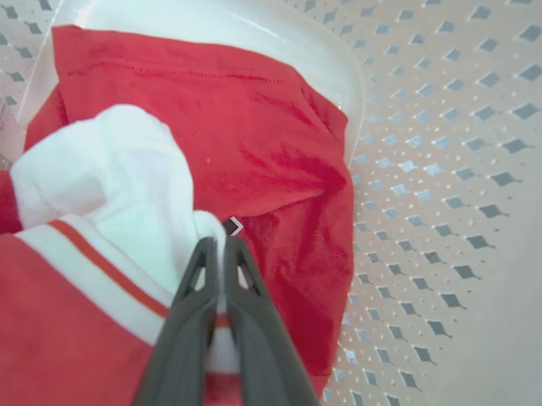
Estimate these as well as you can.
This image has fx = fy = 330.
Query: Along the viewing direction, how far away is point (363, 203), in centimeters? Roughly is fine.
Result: Approximately 19 cm.
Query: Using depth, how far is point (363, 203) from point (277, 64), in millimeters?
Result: roughly 89 mm
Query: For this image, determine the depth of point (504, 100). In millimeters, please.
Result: Its depth is about 131 mm.
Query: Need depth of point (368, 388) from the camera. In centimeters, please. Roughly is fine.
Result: Around 16 cm.
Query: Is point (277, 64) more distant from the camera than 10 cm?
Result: yes
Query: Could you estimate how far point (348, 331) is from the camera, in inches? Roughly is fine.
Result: I'd say 7 in.
